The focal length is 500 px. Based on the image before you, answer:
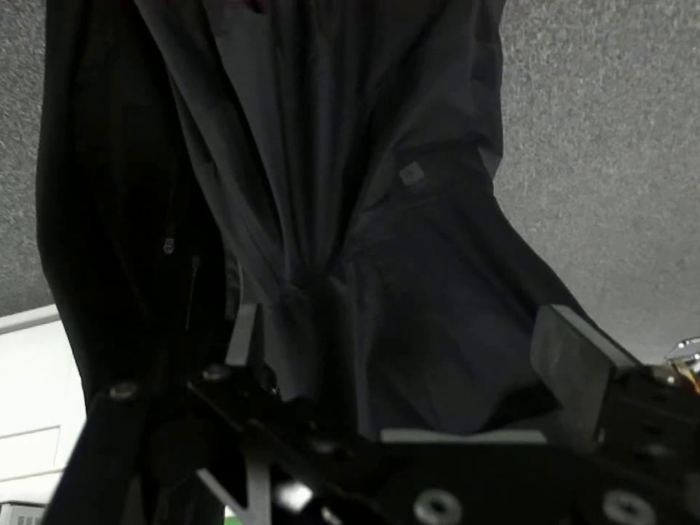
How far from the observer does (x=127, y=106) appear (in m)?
0.54

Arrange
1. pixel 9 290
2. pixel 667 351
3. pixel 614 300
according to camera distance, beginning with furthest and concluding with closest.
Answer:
pixel 667 351 > pixel 614 300 > pixel 9 290

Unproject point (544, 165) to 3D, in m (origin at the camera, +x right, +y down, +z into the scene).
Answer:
(0.806, -0.409, 2.184)

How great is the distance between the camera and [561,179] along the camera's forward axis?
228.6 cm

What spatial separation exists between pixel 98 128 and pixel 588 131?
1.96 meters

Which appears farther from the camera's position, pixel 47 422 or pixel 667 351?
pixel 667 351

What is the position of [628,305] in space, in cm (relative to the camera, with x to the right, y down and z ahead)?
(194.4, 30.5, 372.4)

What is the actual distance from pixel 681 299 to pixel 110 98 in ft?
13.53

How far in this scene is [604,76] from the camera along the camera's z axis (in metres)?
1.81

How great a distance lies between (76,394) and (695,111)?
2.88 metres

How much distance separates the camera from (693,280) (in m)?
3.46

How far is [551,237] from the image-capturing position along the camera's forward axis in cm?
272.6

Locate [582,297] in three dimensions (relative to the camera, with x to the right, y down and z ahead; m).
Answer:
(1.531, 0.235, 3.485)

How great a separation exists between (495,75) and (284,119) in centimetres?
17.2

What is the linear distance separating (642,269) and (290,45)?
336.8 cm

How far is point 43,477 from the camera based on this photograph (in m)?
2.07

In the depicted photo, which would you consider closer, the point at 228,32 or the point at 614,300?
the point at 228,32

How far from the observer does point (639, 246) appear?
116.87 inches

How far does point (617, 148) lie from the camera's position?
2162mm

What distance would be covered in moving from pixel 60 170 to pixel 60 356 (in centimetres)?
225.3

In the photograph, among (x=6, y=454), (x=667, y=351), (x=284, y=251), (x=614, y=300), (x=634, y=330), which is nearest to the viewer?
(x=284, y=251)

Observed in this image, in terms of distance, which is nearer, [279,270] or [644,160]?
[279,270]

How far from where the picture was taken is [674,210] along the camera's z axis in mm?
2668
